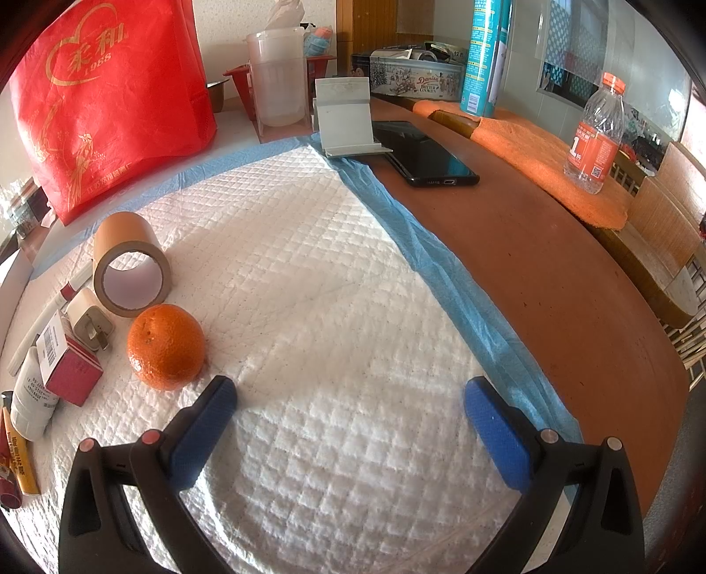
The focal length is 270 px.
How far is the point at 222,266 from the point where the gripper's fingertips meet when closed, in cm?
8.8

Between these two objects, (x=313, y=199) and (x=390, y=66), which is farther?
(x=390, y=66)

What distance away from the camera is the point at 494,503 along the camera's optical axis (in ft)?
0.227

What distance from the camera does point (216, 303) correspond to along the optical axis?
121 mm

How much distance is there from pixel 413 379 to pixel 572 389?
0.085 metres

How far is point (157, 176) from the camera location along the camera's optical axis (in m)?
0.210

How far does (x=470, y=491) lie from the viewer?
0.074 meters

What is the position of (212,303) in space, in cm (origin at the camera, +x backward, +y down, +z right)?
(-12.0, 0.3, -6.7)

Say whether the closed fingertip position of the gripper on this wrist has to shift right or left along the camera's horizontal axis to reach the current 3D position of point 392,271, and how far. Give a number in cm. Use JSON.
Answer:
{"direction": "right", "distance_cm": 1.9}

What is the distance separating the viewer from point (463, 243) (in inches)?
5.75

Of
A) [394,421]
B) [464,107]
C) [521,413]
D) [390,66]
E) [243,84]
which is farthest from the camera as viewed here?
[390,66]

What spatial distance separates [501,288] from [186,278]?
0.168 meters

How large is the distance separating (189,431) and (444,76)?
572mm

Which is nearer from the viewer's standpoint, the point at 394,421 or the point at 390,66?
the point at 394,421

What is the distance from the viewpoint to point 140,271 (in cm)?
13.3

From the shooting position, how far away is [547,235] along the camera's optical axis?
156mm

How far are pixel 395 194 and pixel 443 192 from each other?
1.43 inches

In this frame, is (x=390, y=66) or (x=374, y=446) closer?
(x=374, y=446)

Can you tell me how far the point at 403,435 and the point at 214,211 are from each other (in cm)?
17.3

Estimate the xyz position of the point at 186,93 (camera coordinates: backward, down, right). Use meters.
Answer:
(-0.187, -0.217, -0.175)

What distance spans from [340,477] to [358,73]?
0.600 metres

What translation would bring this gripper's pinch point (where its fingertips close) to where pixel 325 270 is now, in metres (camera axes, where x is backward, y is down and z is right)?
(-0.002, -0.050, -0.013)

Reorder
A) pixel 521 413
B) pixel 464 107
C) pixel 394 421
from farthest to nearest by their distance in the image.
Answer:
pixel 464 107, pixel 394 421, pixel 521 413

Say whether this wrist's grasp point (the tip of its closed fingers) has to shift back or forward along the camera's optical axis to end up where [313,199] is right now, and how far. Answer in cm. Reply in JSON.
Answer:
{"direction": "forward", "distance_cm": 3.5}

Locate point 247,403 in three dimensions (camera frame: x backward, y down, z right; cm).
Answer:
(-9.4, 4.0, -4.0)

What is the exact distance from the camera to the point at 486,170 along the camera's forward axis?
0.198 metres

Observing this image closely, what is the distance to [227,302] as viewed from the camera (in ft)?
0.397
